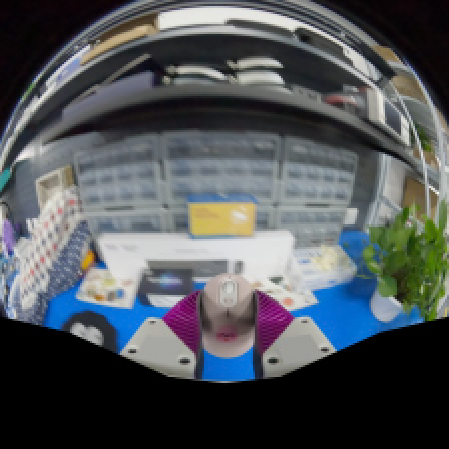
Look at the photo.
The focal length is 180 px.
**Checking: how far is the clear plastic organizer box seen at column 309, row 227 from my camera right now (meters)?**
Approx. 0.517 m.

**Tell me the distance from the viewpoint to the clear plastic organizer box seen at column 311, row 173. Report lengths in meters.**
Approx. 0.434 m.

